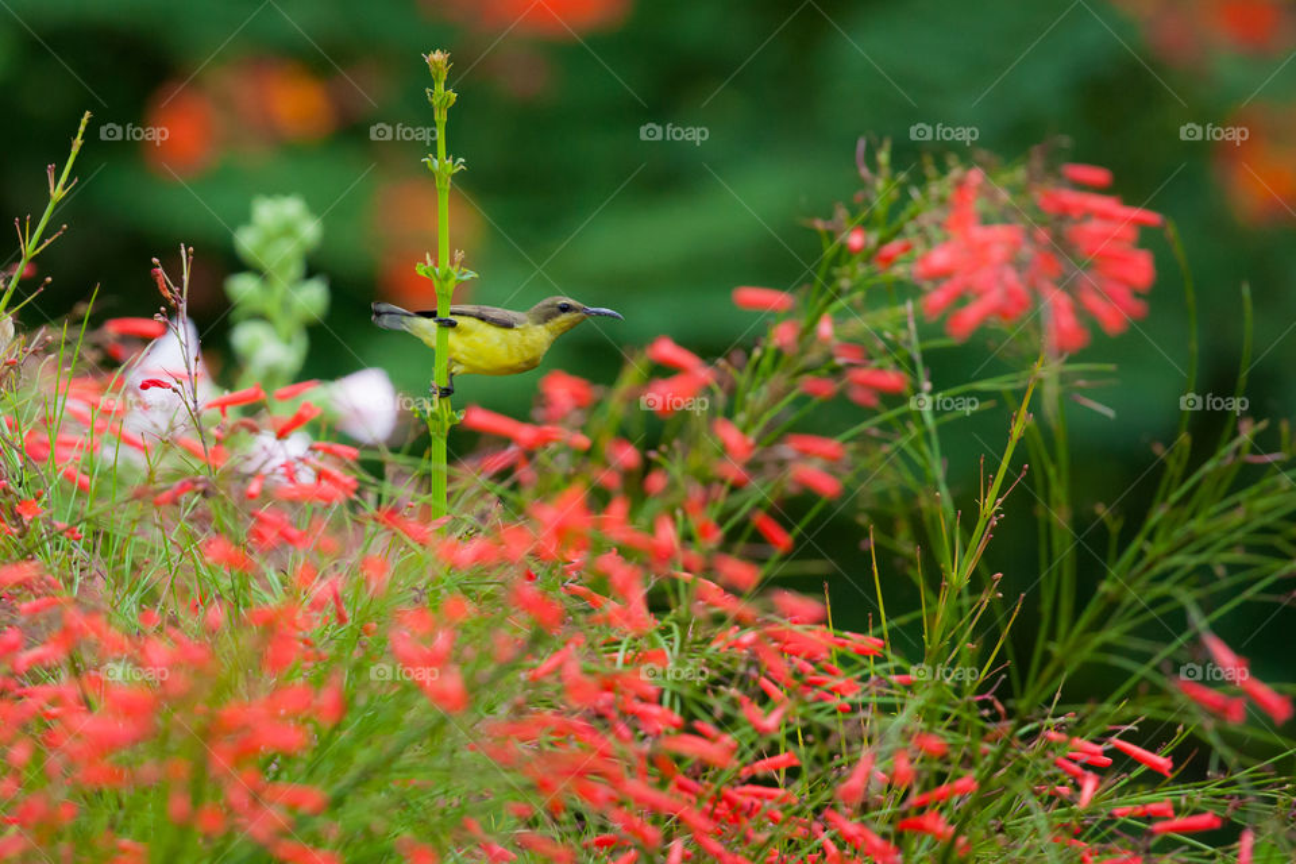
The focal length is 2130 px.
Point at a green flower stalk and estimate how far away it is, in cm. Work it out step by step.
Location: (440, 277)
Edges: (440, 54), (440, 516)
Apparent span = 516 - 54 = 462 px
True span ≈ 17.6 cm
Depth = focal length × true span / apparent span = 2130 × 17.6 / 462 = 81.1 cm
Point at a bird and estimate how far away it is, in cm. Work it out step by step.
Location: (492, 332)
Edges: (381, 327), (624, 319)
Apparent span = √((624 - 381)² + (327 - 319)²) = 243 px
True span ≈ 10.0 cm
Depth = focal length × true span / apparent span = 2130 × 10.0 / 243 = 87.7 cm
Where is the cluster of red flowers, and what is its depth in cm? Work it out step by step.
Location: (1040, 259)
Edges: (913, 270), (1150, 254)
Apparent span = √((1150 - 913)² + (270 - 254)²) = 238 px
True span ≈ 12.0 cm
Depth = focal length × true span / apparent span = 2130 × 12.0 / 238 = 107.4 cm
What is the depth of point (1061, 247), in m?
1.075
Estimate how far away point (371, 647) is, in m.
0.762
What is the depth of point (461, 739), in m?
0.748
